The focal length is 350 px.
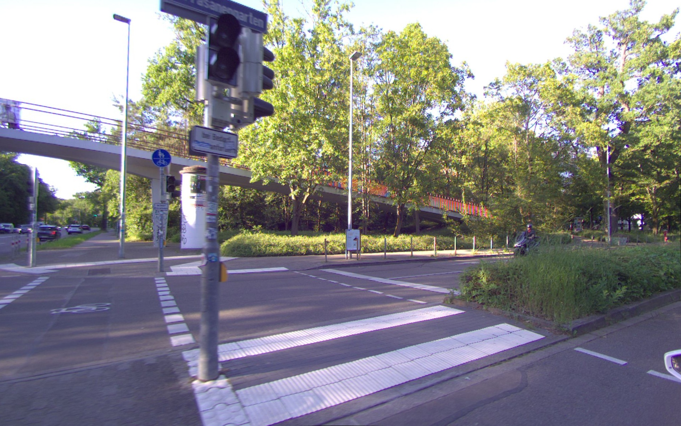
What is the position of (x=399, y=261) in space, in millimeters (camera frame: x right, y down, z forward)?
(2370, 1856, 14729)

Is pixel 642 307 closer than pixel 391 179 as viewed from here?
Yes

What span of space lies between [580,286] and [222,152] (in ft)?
18.5

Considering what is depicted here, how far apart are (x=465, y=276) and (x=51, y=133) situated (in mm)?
19703

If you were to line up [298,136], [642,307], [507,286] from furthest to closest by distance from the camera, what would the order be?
[298,136] → [642,307] → [507,286]

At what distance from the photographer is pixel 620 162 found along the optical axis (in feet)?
133

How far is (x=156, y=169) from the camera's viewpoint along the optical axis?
801 inches

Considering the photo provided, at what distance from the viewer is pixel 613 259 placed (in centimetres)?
668

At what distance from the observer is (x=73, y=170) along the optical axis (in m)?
64.6

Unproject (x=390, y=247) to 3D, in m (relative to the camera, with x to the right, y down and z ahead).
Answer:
(2.62, 1.69, 19.21)

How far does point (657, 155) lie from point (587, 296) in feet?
132

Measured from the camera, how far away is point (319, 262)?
1307 cm

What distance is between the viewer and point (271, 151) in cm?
1865

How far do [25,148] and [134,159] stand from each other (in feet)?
16.3

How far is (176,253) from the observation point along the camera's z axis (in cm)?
1538

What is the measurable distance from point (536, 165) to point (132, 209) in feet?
111

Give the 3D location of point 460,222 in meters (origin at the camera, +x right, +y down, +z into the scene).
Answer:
(10.34, 0.54, 30.78)

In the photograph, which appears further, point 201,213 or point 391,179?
point 391,179

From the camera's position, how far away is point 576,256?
5506 mm

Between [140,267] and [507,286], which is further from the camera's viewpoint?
[140,267]

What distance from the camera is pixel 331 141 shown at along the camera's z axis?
15.8 meters

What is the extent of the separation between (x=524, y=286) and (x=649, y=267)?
3.96 meters

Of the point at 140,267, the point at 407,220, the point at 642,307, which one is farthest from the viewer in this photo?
the point at 407,220
